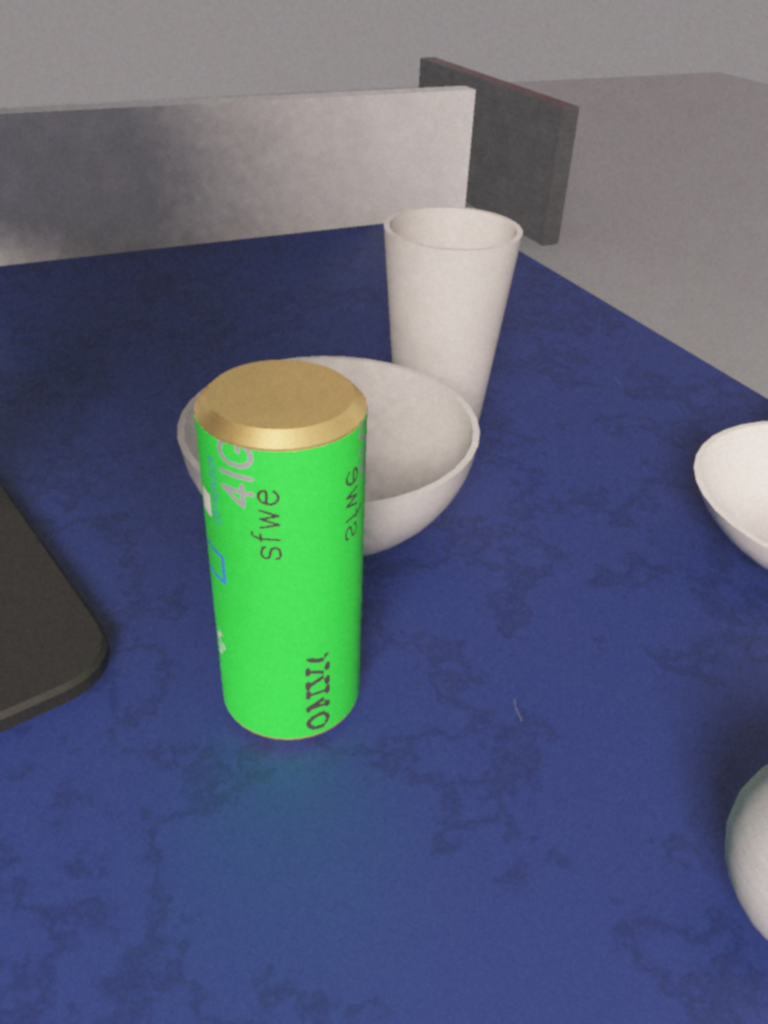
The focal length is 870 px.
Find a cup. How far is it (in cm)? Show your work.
Location: (449, 292)
Endpoints: (388, 294), (501, 320)
Size in pixels = √((501 − 388)² + (320 − 294)²) = 116 px
True size ≈ 6.4 cm
Depth = focal length × true size / size in pixels = 870 × 6.4 / 116 = 48.0 cm
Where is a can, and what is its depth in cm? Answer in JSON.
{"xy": [285, 541], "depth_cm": 26.5}
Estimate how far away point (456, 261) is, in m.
0.440
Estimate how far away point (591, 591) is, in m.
0.401
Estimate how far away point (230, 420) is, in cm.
25.0
